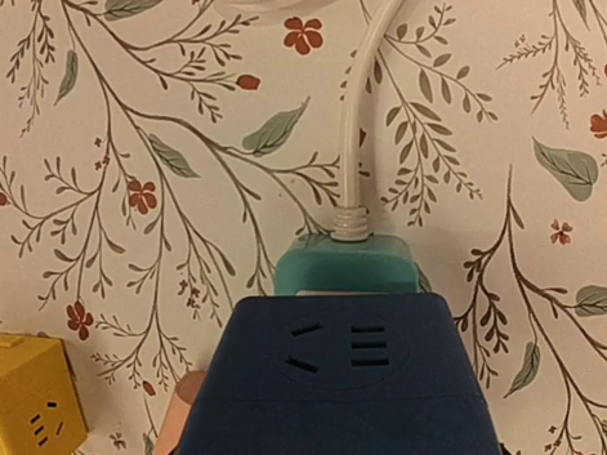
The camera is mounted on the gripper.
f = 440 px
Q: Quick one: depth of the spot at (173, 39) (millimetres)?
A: 173
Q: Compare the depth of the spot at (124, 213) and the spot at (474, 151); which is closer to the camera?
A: spot at (474, 151)
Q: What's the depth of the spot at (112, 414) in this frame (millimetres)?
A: 202
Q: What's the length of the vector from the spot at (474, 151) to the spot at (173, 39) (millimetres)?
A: 134
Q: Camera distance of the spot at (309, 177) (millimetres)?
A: 172
